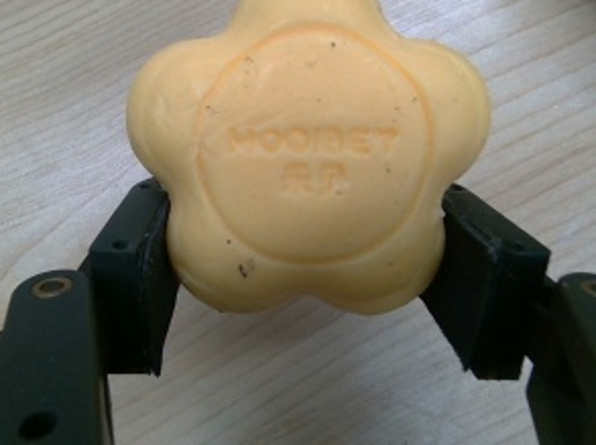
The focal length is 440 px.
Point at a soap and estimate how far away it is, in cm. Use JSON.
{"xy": [308, 118], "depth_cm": 6.3}
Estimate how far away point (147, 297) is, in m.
0.072
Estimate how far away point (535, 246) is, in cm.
7.0
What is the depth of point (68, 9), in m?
0.134
